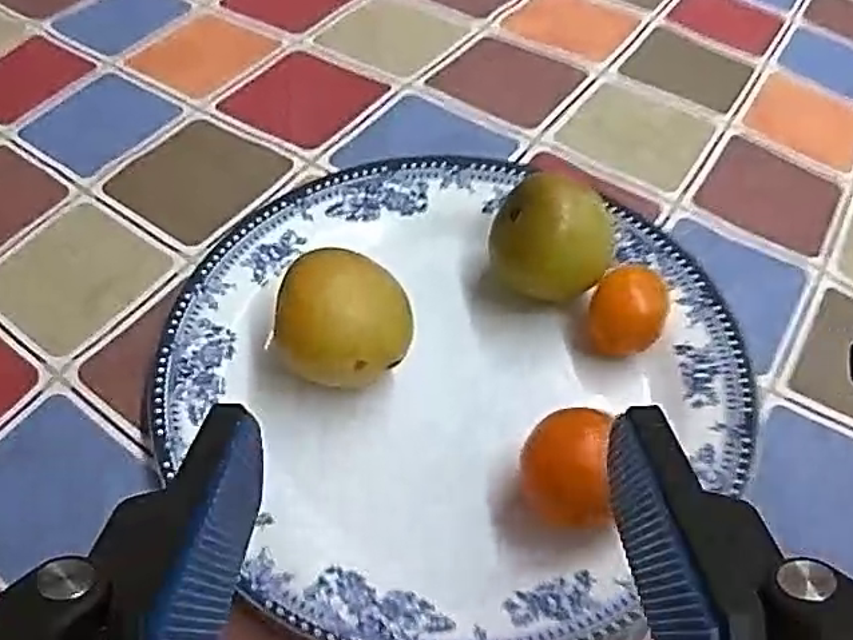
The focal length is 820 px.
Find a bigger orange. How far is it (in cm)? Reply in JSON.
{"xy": [570, 464], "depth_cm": 23.9}
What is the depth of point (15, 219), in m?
0.346
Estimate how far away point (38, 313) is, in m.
0.310
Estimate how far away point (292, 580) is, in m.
0.230
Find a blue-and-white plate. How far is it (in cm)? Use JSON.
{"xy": [194, 377], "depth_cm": 28.0}
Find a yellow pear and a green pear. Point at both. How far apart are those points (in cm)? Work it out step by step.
Yellow pear: at (342, 315), depth: about 26.7 cm
Green pear: at (552, 235), depth: about 29.7 cm
Difference across the image: about 7.7 cm
Depth difference = 29.7 - 26.7 = 3.0 cm
Total distance = sqrt(difference across the image^2 + depth difference^2) = sqrt(7.7^2 + 3.0^2) = 8.3 cm
